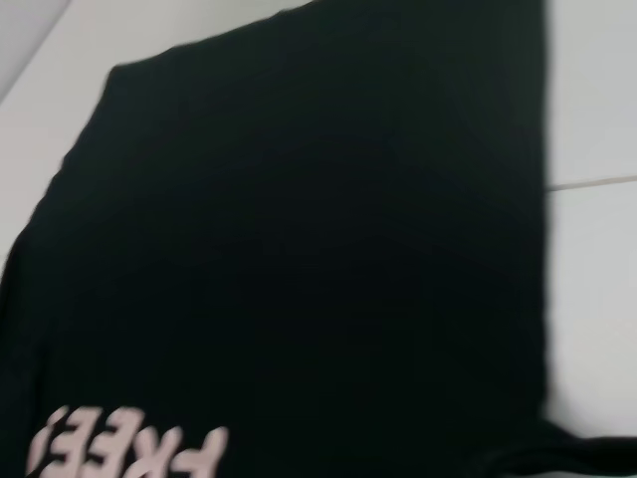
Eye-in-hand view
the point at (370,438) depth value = 12.5 inches
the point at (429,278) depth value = 14.2 inches
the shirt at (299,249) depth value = 16.9 inches
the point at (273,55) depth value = 24.3 inches
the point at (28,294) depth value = 22.4 inches
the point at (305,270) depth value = 16.3 inches
